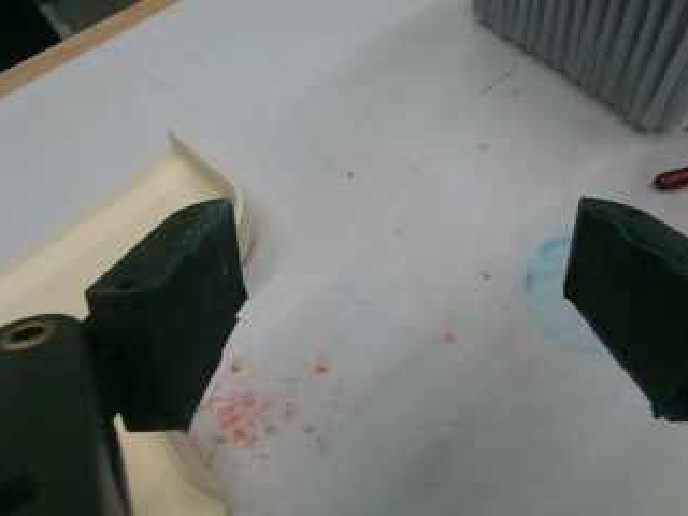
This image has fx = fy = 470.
The lone bean at (676, 179) sits 17.3 cm from the camera.
Pixel (151, 209) appears at a camera distance of 23.1 cm.
Between pixel (74, 153) and pixel (65, 263), the one closer to the camera is pixel (65, 263).
Straight-line distance, pixel (495, 450) to pixel (562, 241): 8.3 cm.
The estimated depth of pixel (493, 173) from the camera is 20.1 cm.
The difference in camera distance, pixel (497, 29) minus pixel (562, 241), is 8.9 cm.
The real-world distance between pixel (151, 209) and the lone bean at (676, 179) is approximately 23.1 cm.
The estimated depth of pixel (495, 450) from the camera is 13.4 cm.
